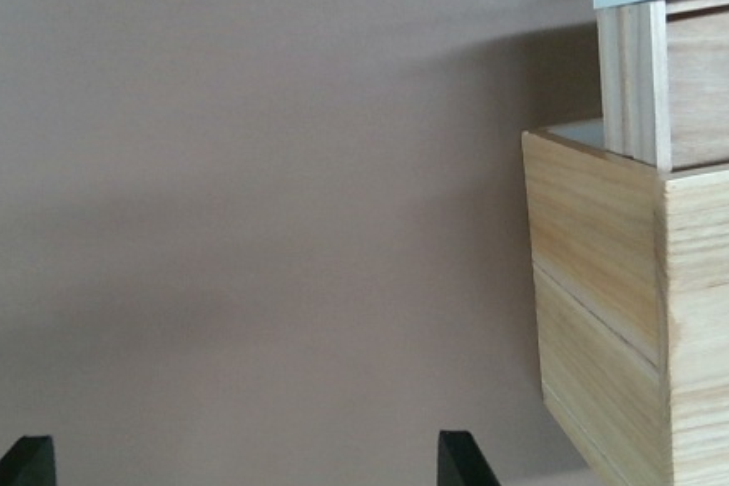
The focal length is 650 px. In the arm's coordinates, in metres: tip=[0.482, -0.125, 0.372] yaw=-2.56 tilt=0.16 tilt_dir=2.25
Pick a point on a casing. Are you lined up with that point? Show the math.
Casing: pixel (686, 346)
Going straight down, the gripper lands at: (270, 162)
Offset right in the picture ≈ 0.224 m
Offset up in the picture ≈ -0.065 m
Picture right, in the arm's axes = (cos(yaw), sin(yaw)) = (cos(-2.56), sin(-2.56)) = (-0.836, -0.549)
Picture up, in the arm's axes = (-sin(yaw), cos(yaw)) = (0.549, -0.836)
Move = offset right × picture right + offset up × picture up = 0.224 × (-0.836, -0.549) + (-0.065) × (0.549, -0.836) = (-0.223, -0.069) m
Goal = tip + move = (0.482, -0.125) + (-0.223, -0.069) = (0.259, -0.194) m
Distance to move = √((-0.223)² + (-0.069)²) = 0.233 m
Lined up (within 0.02 m)? 0.233 ≥ 0.02, so no
